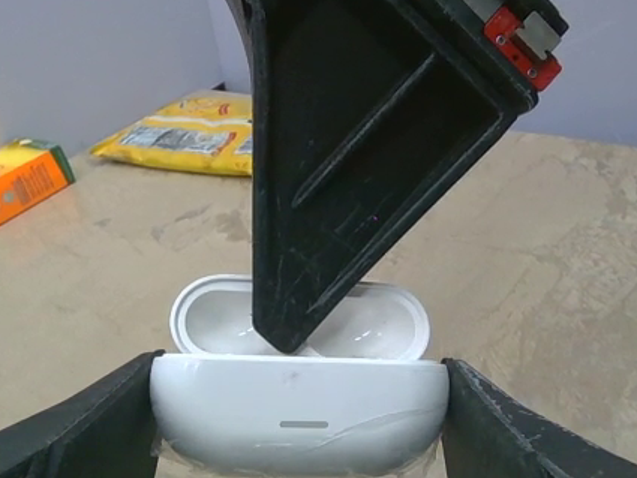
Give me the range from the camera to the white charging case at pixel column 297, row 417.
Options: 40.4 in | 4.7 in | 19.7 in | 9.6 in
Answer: 4.7 in
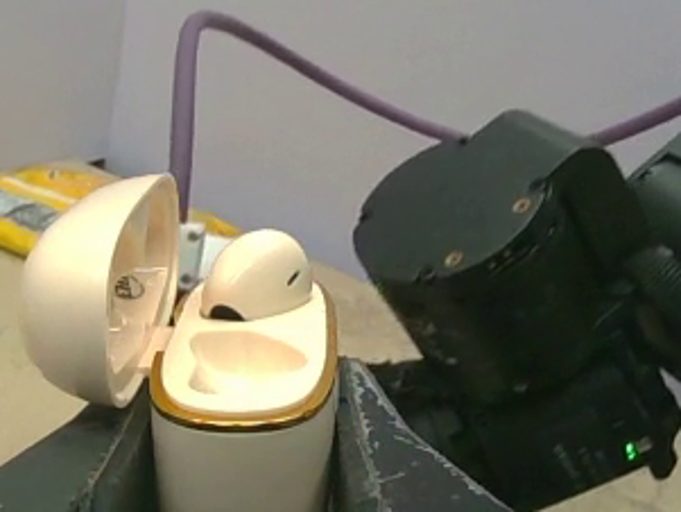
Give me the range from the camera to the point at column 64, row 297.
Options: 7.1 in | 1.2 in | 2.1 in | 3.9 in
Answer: 3.9 in
